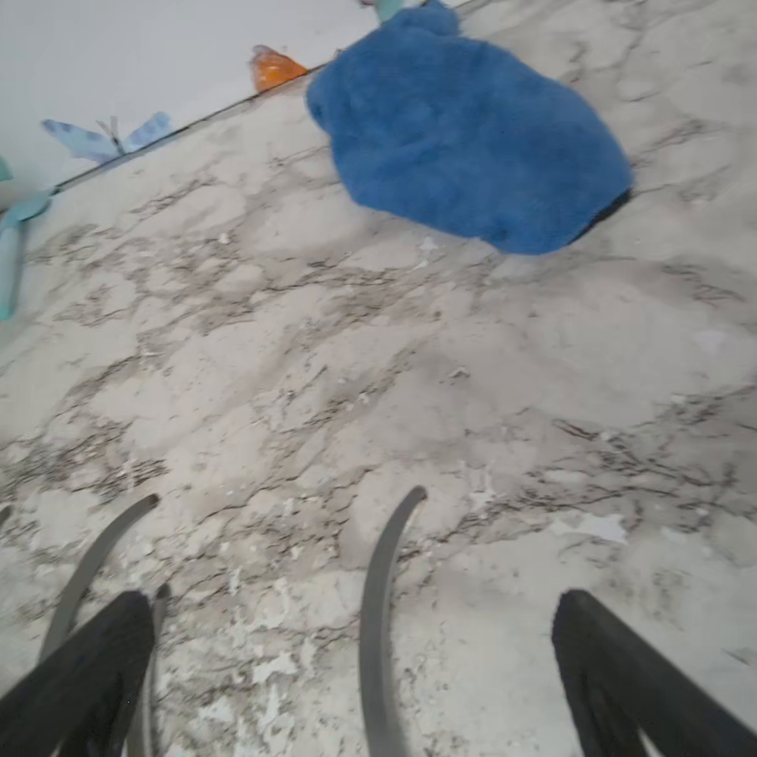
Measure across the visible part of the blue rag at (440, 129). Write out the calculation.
True size ≈ 19.9 cm
Opposite edges: (335, 60), (586, 227)
Size in pixels = √((586 - 335)² + (227 - 60)²) = 301 px
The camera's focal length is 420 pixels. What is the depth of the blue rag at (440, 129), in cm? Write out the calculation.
Distance = focal length · true size / size in pixels = 420 · 19.9 / 301 = 27.8 cm
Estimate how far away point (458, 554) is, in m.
0.22
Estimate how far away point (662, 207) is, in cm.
25.0
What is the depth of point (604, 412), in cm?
22.3
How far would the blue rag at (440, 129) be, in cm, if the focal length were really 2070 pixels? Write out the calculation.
Distance = focal length · true size / size in pixels = 2070 · 19.9 / 301 = 136.9 cm
